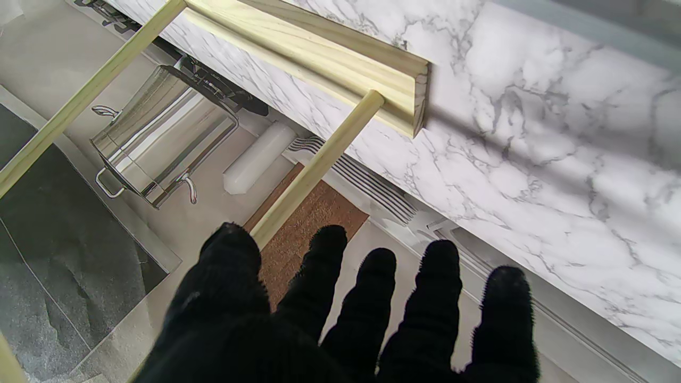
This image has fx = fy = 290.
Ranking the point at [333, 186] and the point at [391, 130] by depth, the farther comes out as the point at [333, 186].
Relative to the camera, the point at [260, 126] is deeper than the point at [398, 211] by 97 millimetres.
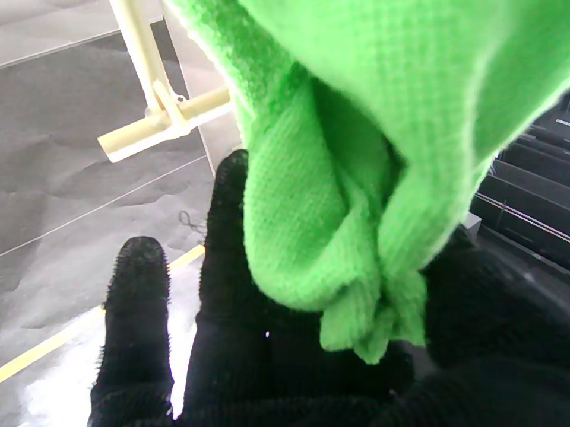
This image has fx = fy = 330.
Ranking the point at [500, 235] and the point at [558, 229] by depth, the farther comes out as the point at [500, 235].
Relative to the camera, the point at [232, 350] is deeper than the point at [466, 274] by 24 millimetres.
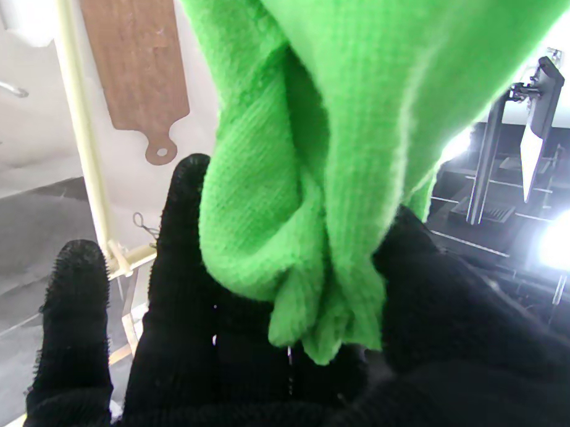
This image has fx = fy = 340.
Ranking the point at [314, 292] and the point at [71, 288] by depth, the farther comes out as the point at [71, 288].
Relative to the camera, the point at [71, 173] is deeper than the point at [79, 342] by 345 millimetres.
